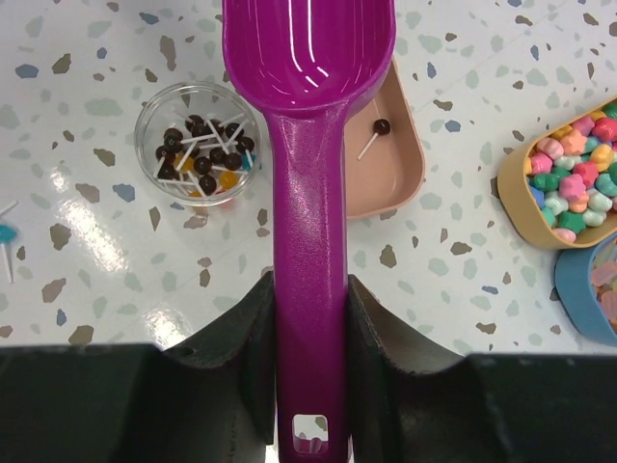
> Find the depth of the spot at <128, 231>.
29.3 centimetres
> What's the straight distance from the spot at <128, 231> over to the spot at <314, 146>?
23.2 centimetres
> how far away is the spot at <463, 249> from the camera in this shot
33.9 centimetres
